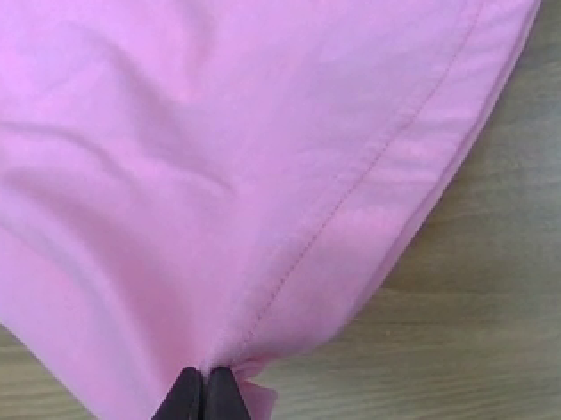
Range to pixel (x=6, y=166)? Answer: 31.1 cm.
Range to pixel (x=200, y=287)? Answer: 28.3 cm.
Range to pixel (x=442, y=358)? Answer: 26.1 cm.
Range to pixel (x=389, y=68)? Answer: 26.6 cm.
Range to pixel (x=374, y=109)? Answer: 26.5 cm.
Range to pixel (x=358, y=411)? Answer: 26.9 cm.
